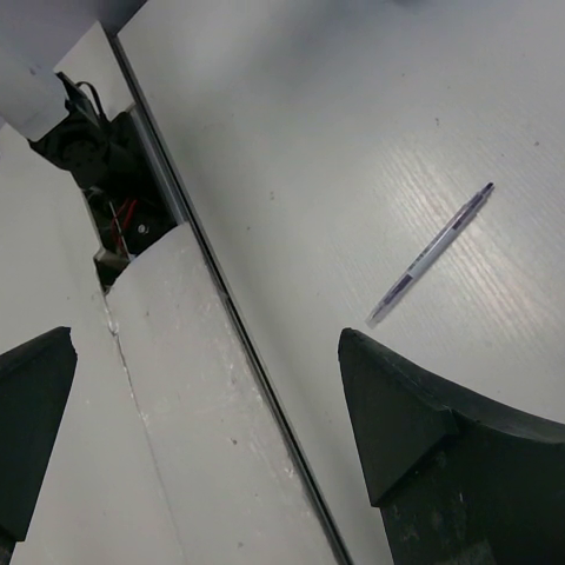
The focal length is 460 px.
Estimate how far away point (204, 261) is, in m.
0.491
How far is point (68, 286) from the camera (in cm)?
61.4
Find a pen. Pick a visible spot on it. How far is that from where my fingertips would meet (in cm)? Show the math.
Where the fingertips would meet: at (205, 338), depth ≈ 14.9 cm
Pen: at (454, 226), depth ≈ 36.2 cm
Forward = object depth − fingertip depth = 36.2 − 14.9 = 21.3 cm
Right of the fingertips ≈ 18.9 cm
Down from the fingertips ≈ -6.1 cm
Distance = √(forward² + right² + down²) = √(21.3² + 18.9² + (-6.1)²) = 29.1 cm
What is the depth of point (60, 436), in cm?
56.8
